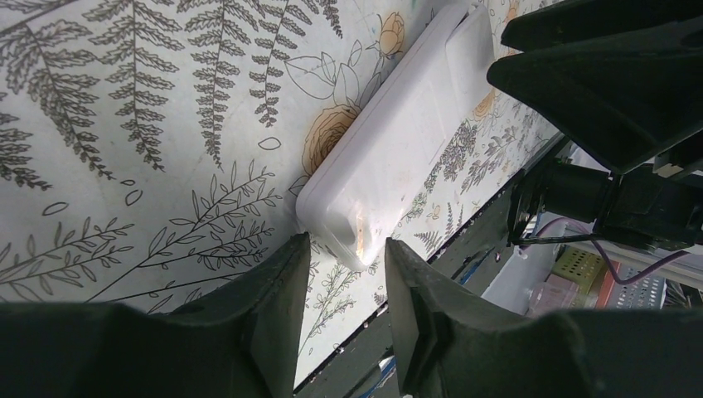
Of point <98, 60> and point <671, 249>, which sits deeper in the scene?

point <671, 249>

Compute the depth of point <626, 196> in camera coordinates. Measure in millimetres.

359

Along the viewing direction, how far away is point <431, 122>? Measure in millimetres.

168

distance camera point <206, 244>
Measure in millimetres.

118

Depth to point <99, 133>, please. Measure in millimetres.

86

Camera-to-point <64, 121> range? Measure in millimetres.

80

